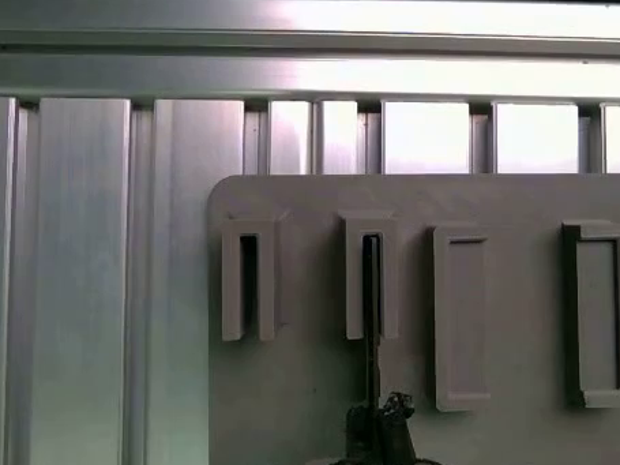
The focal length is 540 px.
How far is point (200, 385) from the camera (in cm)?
18.2
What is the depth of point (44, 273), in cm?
18.2
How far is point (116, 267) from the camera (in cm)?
18.3
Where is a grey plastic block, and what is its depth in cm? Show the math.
Location: (461, 274)
Edge pixels: (460, 224), (464, 409)
Size in pixels = √((464 - 460)² + (409 - 224)²) = 185 px
Actual size ≈ 5.8 cm
Distance = focal length × actual size / size in pixels = 540 × 5.8 / 185 = 16.9 cm
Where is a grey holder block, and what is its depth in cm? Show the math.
Location: (597, 247)
Edge pixels: (597, 221), (602, 406)
Size in pixels = √((602 - 597)² + (406 - 221)²) = 185 px
Actual size ≈ 5.9 cm
Distance = focal length × actual size / size in pixels = 540 × 5.9 / 185 = 17.2 cm
